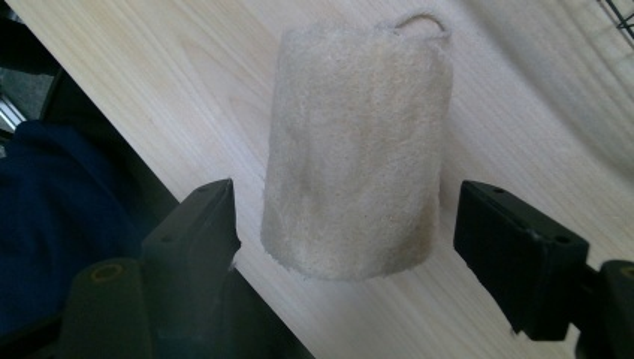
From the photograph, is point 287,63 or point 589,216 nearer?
point 287,63

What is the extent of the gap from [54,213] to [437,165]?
0.287m

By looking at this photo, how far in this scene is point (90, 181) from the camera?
0.265m

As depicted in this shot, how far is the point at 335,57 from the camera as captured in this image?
9.4cm

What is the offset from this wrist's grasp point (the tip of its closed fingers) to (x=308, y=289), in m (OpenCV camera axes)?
(-0.013, 0.052, 0.067)

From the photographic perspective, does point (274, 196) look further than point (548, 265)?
Yes

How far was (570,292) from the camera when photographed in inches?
2.64

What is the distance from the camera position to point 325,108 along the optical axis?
9.7cm

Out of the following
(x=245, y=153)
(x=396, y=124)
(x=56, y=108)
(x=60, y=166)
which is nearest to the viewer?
(x=396, y=124)

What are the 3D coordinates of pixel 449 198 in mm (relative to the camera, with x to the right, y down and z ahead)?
(61, 8, 147)

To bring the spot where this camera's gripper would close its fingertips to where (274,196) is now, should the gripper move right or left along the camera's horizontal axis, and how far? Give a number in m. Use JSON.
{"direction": "left", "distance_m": 0.023}

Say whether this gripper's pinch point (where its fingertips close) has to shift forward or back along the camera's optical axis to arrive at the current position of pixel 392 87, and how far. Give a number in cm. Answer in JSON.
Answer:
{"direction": "back", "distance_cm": 2.0}

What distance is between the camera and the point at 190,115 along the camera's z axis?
178 millimetres

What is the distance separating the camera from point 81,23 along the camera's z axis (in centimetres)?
18.8

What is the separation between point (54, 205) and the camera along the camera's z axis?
0.255 metres

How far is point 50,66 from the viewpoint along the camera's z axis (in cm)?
42.1

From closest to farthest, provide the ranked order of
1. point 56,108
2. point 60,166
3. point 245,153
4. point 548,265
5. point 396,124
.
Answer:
point 548,265 < point 396,124 < point 245,153 < point 60,166 < point 56,108

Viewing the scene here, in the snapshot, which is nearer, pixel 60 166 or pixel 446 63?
pixel 446 63

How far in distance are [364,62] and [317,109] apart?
0.019 meters

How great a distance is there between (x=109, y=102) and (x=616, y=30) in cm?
24.4

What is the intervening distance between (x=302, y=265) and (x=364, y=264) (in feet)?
0.063

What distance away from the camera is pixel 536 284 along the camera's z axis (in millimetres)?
68

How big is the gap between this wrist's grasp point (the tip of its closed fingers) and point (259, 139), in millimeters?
74

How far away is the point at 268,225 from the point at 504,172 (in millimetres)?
102

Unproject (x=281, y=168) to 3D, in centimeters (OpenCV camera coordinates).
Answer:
(-1.1, -0.4, 11.0)

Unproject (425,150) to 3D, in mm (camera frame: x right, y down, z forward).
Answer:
(34, -9, 100)

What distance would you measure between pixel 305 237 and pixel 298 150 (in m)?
0.027
